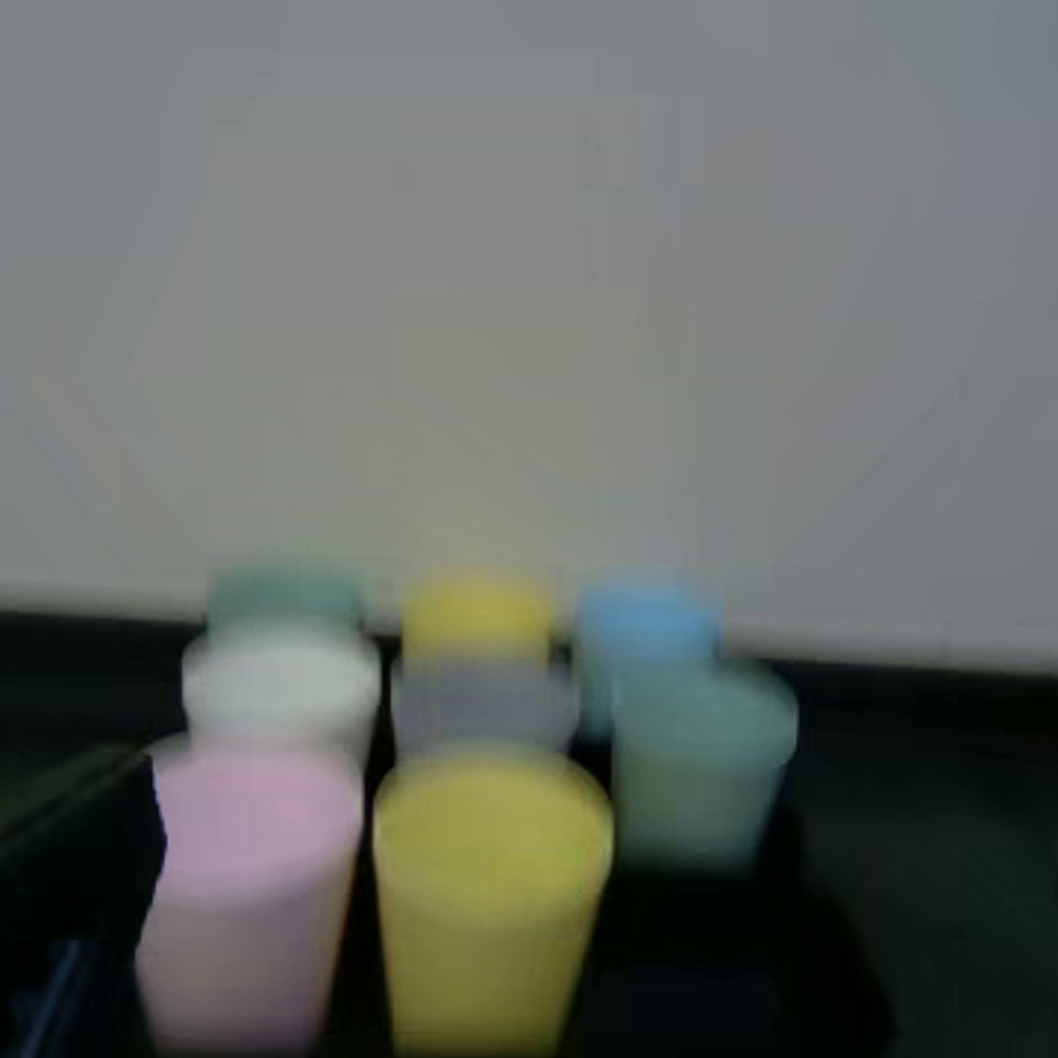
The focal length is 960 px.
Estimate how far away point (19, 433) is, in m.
0.47
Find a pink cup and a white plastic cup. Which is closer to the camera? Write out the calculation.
Pink cup: pixel (239, 950), depth ≈ 26.4 cm
White plastic cup: pixel (277, 677), depth ≈ 37.9 cm
Compare the depths: 26.4 < 37.9
Closer to the camera: pink cup
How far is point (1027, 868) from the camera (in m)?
0.44
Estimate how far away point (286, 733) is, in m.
0.34
